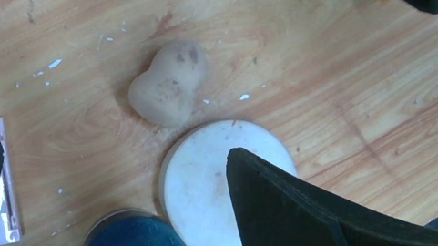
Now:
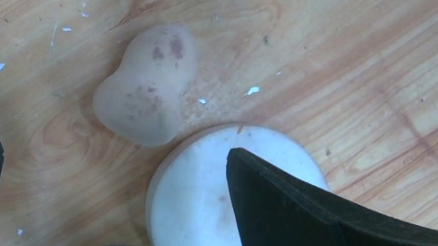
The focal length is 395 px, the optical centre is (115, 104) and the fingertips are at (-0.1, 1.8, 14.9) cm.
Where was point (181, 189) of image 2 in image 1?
[187, 165]
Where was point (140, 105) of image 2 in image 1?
[166, 92]
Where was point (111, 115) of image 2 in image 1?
[145, 99]
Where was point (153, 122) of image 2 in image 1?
[175, 105]
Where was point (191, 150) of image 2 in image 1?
[197, 135]
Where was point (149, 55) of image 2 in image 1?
[174, 58]
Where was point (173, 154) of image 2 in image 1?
[183, 138]
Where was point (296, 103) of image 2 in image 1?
[276, 109]
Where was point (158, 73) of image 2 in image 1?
[180, 71]
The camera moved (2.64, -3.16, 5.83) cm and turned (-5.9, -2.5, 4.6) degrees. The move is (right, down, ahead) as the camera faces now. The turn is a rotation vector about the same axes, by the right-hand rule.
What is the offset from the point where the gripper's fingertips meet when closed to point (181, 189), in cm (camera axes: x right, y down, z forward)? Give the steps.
Same point in image 1: (187, 165)
Lens distortion: small
Corrected for the turn = (187, 165) rotated by (5.9, 2.5, -4.6) degrees = (207, 118)
Disparity in y = 118 - 189 = -71 px
Pixels from centre = 118 - 104 = 14 px
Depth = (focal length × move down - pixels from centre × move ahead) / disparity = (395 × (-3.16) - 14 × 5.83) / (-71) = (-1248.2 - 81.62) / (-71) = -1329.82 / (-71) = 18.7 cm
Right of the camera = (x - centre x) × depth / focal length = (181 - 115) × 18.7 / 395 = 3.1 cm
Down from the camera = (y - centre y) × depth / focal length = (189 - 104) × 18.7 / 395 = 4.0 cm
From the fingertips = (right, down, depth) - fingertips = (3.1, 4.0, 18.7) - (-0.1, 1.8, 14.9) = (3.2, 2.2, 3.8) cm
Between the fingers? no
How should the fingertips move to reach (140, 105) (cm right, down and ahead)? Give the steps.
Same point in image 1: (166, 92)
Lens distortion: small
Corrected for the turn = (166, 92) rotated by (5.9, 2.5, -4.6) degrees = (181, 46)
Disparity in y = 46 - 105 = -59 px
Pixels from centre = 46 - 104 = -58 px
Depth = (focal length × move down - pixels from centre × move ahead) / disparity = (395 × (-3.16) - (-58) × 5.83) / (-59) = (-1248.2 - (-338.14)) / (-59) = -910.06 / (-59) = 15.4 cm
Right of the camera = (x - centre x) × depth / focal length = (140 - 115) × 15.4 / 395 = 1.0 cm
Down from the camera = (y - centre y) × depth / focal length = (105 - 104) × 15.4 / 395 = 0.0 cm
From the fingertips = (right, down, depth) - fingertips = (1.0, 0.0, 15.4) - (-0.1, 1.8, 14.9) = (1.1, -1.8, 0.5) cm
Between the fingers? no
